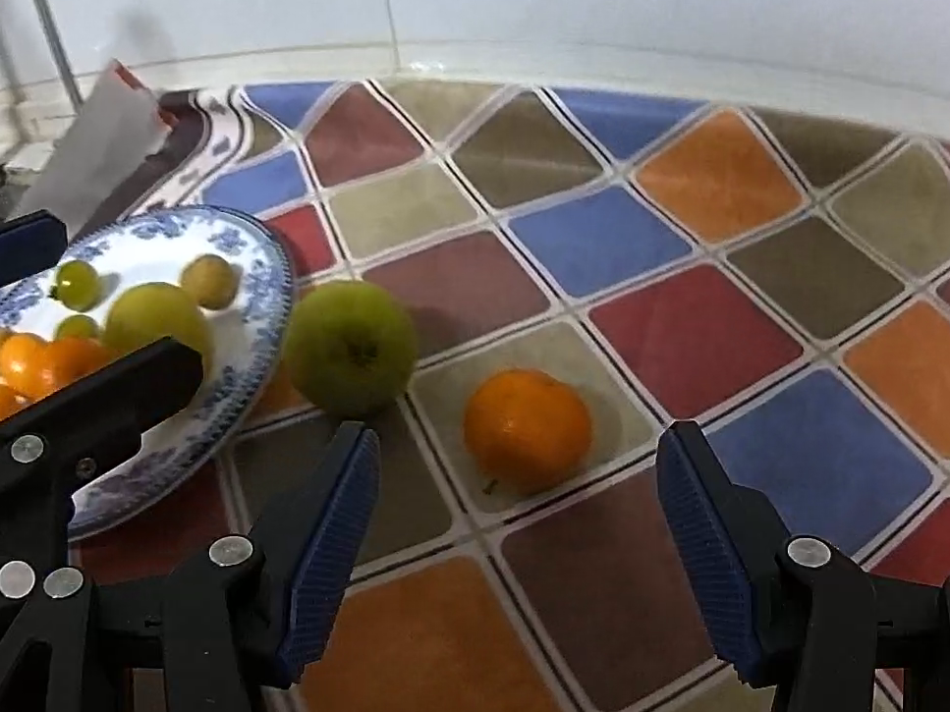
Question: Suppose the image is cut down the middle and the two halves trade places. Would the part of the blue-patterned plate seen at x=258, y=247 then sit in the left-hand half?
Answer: no

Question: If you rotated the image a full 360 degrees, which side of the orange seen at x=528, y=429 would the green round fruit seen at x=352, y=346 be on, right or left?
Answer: left

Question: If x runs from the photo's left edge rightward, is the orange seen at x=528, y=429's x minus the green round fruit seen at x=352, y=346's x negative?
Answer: no

